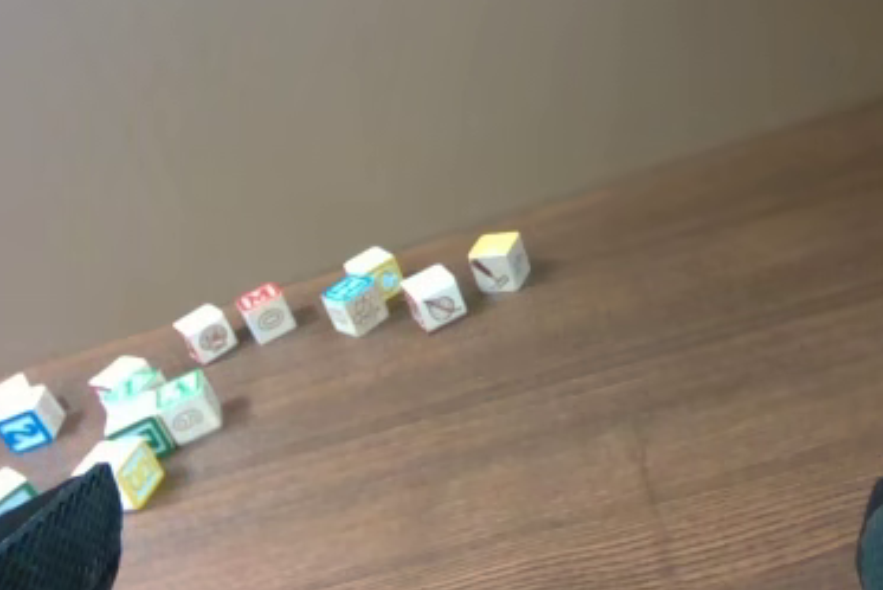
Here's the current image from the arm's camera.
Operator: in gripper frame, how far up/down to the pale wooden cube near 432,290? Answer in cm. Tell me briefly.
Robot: It's 17.4 centimeters down in the gripper's frame.
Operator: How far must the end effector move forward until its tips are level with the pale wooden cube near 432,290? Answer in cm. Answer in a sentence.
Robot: Projected onto the approach axis, the distance from the fingertips to the pale wooden cube near 432,290 comes to 37.5 centimeters.
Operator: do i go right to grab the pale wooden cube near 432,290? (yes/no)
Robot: No
